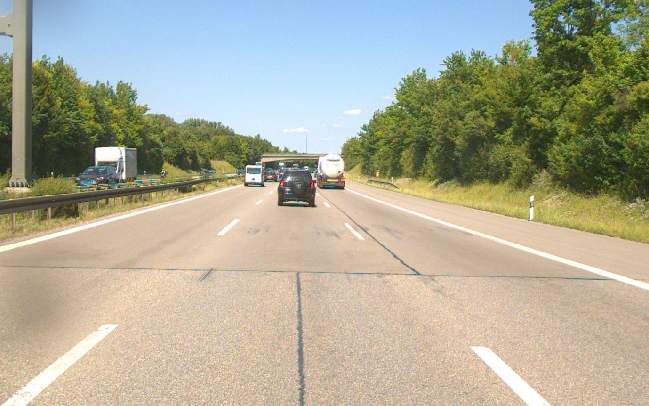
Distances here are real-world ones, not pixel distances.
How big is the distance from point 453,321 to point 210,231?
1165 centimetres

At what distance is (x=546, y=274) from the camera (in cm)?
1193

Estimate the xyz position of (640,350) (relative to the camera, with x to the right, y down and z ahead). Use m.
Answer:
(2.80, 1.24, 6.84)

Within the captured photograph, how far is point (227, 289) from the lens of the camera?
9636mm

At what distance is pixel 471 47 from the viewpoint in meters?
70.0

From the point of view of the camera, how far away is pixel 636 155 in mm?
31249

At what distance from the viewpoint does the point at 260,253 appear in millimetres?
14108

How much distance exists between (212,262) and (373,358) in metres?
6.71

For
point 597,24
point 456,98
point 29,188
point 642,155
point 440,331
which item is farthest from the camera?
point 456,98

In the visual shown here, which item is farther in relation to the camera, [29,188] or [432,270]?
[29,188]

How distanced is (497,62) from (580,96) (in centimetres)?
3531

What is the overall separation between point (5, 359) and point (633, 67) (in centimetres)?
3211

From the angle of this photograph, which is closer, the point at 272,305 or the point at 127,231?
the point at 272,305

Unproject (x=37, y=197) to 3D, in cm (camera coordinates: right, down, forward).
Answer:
(-710, -14, 1874)

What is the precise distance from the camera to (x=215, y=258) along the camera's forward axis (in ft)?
42.5

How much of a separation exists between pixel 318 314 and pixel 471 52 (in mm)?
64992

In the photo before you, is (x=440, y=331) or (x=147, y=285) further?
(x=147, y=285)

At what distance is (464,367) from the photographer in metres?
6.07

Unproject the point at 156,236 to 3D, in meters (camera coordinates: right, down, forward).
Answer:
(-3.72, 0.71, 16.76)

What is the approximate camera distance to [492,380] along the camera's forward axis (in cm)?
575

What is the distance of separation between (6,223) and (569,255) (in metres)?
12.8

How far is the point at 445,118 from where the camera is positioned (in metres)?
63.9

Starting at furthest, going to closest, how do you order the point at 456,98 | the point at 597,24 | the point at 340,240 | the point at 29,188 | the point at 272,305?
the point at 456,98 → the point at 597,24 → the point at 29,188 → the point at 340,240 → the point at 272,305
